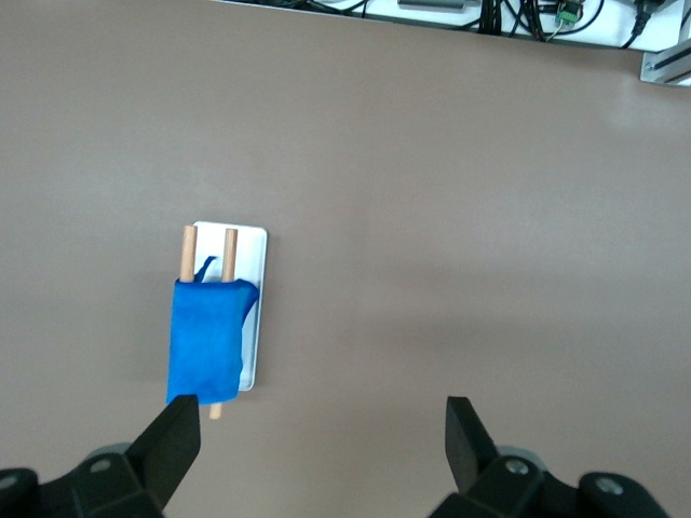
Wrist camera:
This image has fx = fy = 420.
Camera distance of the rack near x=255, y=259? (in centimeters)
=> 60.4
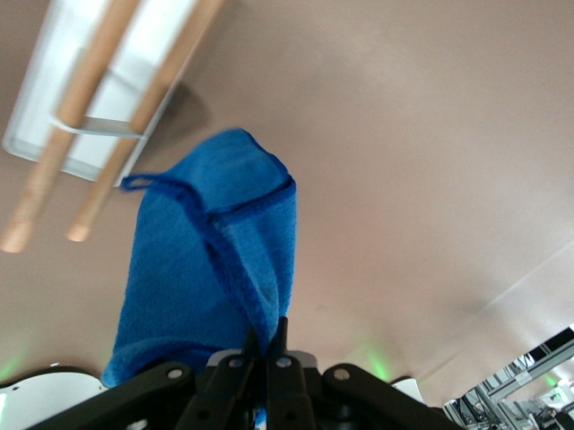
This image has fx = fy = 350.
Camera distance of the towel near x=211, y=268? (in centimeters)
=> 16.4
